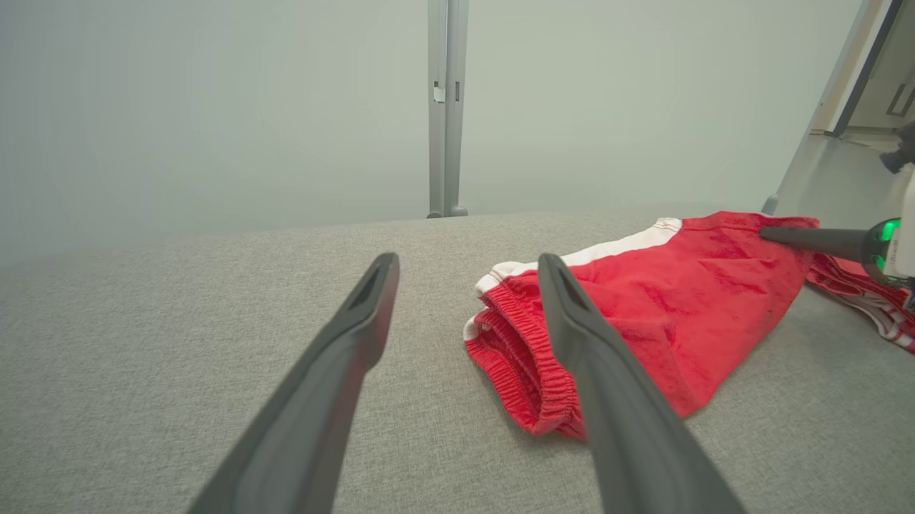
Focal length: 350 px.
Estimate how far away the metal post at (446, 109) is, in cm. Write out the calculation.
Real span ≈ 6.9 cm
Edge pixels: (428, 109), (463, 109)
Span in the image = 463 - 428 = 35 px
Depth = focal length * real span / span in the image = 350 * 6.9 / 35 = 69.0 cm
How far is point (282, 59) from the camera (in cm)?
57.7
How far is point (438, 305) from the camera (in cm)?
29.1
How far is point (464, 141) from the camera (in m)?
0.733
